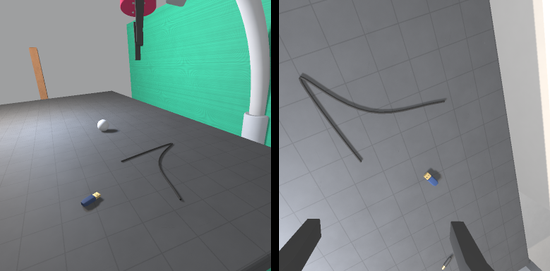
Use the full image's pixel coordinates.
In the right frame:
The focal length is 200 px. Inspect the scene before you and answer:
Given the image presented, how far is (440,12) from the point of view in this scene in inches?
13.65

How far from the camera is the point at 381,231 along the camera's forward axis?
16.69 inches

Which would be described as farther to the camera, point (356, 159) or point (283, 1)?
point (356, 159)

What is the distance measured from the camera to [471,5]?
0.363m

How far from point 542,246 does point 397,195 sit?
6.882 ft

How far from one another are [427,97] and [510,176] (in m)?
0.303

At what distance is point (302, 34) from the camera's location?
28.5 centimetres

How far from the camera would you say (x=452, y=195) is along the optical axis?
463 millimetres

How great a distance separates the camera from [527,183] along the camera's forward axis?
859mm

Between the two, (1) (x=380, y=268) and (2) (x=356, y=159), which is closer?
(2) (x=356, y=159)

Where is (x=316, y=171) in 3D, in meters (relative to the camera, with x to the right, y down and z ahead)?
(-0.174, 0.064, 0.343)

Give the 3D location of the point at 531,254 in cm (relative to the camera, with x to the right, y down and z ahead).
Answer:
(104.7, 107.2, 187.3)

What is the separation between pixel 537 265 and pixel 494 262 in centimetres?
186.3

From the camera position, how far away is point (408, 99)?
14.47 inches

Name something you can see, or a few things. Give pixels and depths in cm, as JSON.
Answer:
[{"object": "plug", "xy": [431, 179], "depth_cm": 42.1}]

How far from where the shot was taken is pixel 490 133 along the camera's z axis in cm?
45.4

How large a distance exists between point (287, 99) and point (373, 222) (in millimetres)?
286
